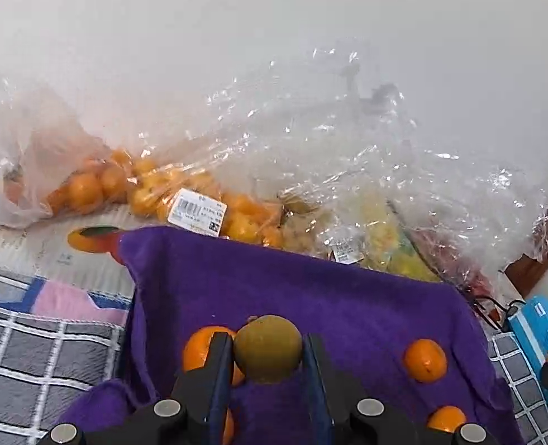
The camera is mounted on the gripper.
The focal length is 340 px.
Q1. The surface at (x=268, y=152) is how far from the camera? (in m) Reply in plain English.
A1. About 0.352 m.

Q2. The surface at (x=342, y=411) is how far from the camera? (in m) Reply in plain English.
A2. About 0.073 m.

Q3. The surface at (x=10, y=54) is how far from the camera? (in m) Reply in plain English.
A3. About 0.284 m.

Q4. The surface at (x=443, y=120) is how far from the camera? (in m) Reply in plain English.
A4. About 0.416 m.

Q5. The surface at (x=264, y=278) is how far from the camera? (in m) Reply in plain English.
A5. About 0.301 m.

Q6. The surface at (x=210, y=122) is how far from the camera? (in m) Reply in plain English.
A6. About 0.323 m.

